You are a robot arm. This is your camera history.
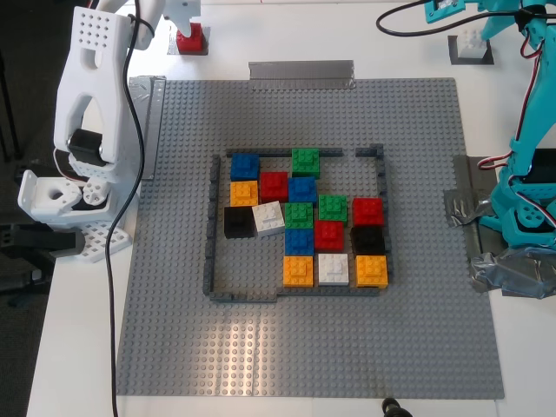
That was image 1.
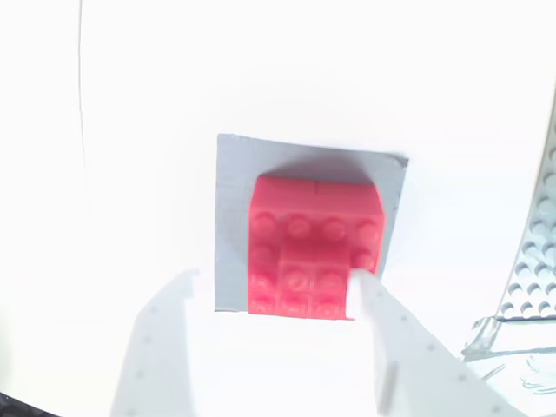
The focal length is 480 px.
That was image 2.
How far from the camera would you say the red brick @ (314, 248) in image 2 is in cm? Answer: 11.0
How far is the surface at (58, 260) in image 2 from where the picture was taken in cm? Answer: 14.3
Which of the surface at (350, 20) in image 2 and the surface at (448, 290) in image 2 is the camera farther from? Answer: surface at (448, 290) in image 2
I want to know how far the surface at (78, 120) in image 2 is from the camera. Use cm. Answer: 12.2
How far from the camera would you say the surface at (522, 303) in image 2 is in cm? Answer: 14.4
